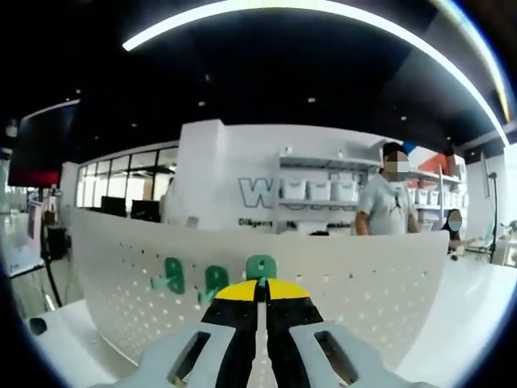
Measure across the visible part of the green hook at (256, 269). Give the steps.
True size: about 2.5 cm
Edge pixels: (245, 269), (276, 269)
Apparent size = 276 - 245 = 31 px
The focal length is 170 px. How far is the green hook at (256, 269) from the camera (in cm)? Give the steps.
Distance = focal length * true size / apparent size = 170 * 2.5 / 31 = 13.7 cm
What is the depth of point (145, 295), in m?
0.164
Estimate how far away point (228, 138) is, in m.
2.805
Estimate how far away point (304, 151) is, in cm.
263.0
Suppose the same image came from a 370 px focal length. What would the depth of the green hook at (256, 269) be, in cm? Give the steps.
Distance = focal length * true size / apparent size = 370 * 2.5 / 31 = 29.8 cm
